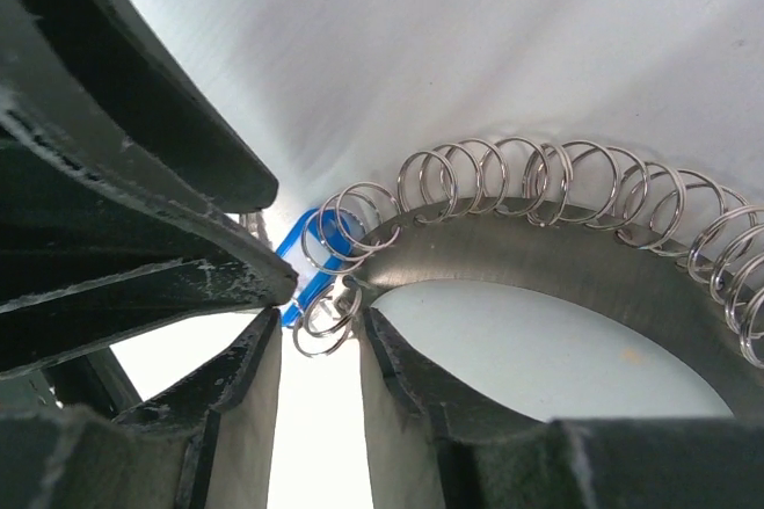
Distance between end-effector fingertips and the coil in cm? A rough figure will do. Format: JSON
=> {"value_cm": 11}
